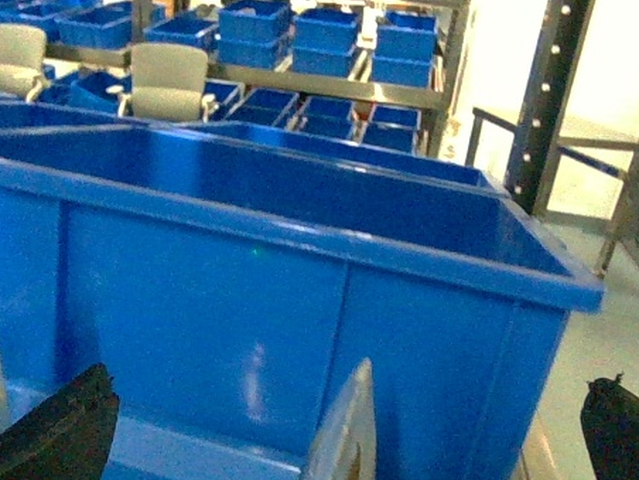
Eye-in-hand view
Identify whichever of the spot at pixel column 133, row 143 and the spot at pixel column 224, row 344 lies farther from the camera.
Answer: the spot at pixel column 133, row 143
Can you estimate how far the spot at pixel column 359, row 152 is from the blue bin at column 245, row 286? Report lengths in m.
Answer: ~0.597 meters
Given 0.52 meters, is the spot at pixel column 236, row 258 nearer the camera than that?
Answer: yes
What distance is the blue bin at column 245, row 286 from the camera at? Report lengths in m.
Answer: ~0.349 meters
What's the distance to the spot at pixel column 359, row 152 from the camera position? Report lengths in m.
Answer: ~0.912 meters
